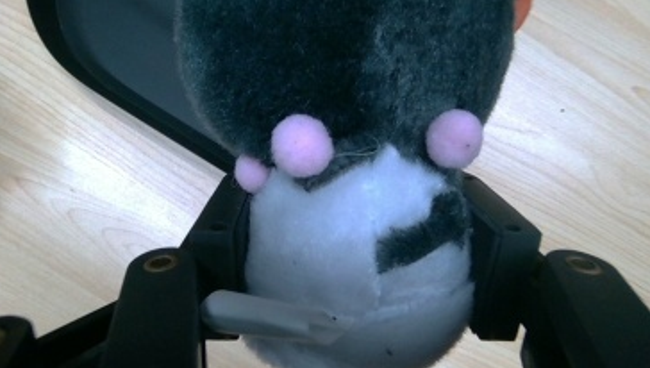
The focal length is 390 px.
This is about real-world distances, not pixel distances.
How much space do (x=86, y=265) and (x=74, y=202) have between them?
48mm

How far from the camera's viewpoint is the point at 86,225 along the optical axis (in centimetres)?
28.5

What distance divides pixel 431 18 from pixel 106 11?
28.8 cm

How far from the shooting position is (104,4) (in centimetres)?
27.2

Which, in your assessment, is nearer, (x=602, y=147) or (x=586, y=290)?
(x=586, y=290)

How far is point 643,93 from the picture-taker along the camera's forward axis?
0.281 meters

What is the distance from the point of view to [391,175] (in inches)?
2.72

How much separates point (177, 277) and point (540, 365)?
6.4 cm

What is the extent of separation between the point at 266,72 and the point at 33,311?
33.0 cm

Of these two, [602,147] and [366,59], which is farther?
[602,147]

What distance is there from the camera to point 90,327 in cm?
6.6

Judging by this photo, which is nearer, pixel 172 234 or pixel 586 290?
pixel 586 290

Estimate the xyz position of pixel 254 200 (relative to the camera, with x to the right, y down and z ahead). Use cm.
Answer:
(-1.5, 0.4, 8.3)

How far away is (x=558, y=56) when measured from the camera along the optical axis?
0.914ft

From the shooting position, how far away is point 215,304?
0.221 feet

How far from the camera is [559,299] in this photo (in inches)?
2.48

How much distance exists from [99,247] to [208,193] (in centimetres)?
9.3

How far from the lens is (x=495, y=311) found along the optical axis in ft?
0.256

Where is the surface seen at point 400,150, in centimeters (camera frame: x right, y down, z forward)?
(1.4, -0.6, 7.0)

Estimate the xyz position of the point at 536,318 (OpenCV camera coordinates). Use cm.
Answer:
(3.8, 2.4, 7.0)
